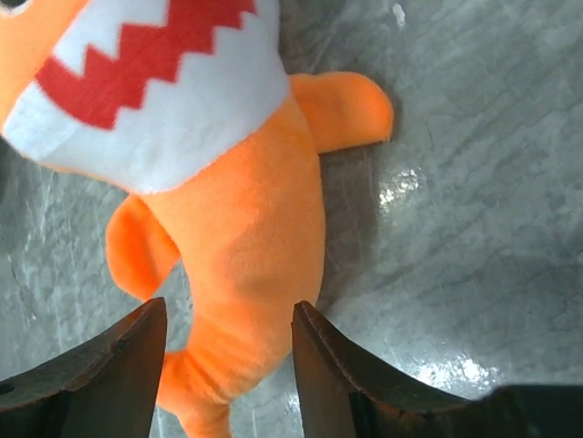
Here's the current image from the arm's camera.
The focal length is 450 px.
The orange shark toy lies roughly 7.3 cm from the fingertips.
